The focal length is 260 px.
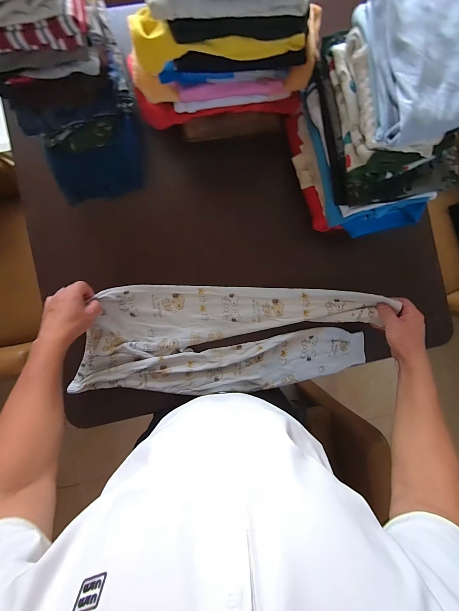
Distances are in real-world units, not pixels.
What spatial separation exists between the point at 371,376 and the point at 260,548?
1574 mm

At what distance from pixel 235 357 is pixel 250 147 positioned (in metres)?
0.648

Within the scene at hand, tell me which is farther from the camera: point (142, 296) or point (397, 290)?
point (397, 290)

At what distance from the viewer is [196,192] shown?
836 millimetres

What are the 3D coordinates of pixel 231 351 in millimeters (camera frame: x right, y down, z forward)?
(6, 110, 644)

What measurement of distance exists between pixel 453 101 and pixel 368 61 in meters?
0.130

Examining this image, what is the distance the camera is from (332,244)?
2.818 feet

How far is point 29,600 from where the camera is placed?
0.199m

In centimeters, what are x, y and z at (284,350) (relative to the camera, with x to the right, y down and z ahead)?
(13.7, 10.9, 64.8)

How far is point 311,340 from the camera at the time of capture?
0.652 metres

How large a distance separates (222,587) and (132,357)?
49.6 centimetres

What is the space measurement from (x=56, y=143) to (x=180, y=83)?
0.303 metres

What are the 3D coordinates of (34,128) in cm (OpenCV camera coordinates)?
(-40.6, -37.0, 54.0)

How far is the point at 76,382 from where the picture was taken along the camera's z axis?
62.3 cm

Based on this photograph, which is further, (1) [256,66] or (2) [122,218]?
(2) [122,218]

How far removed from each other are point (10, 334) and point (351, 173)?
129.6 cm

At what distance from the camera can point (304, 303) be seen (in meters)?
0.619

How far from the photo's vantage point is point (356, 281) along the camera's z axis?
823 millimetres

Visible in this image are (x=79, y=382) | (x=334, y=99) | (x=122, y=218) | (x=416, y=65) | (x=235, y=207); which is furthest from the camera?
(x=235, y=207)

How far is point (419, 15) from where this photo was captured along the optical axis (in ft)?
1.070

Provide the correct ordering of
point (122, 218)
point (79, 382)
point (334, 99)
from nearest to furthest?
1. point (334, 99)
2. point (79, 382)
3. point (122, 218)

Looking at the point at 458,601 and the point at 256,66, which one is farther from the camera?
the point at 256,66

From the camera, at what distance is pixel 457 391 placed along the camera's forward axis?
1798 mm
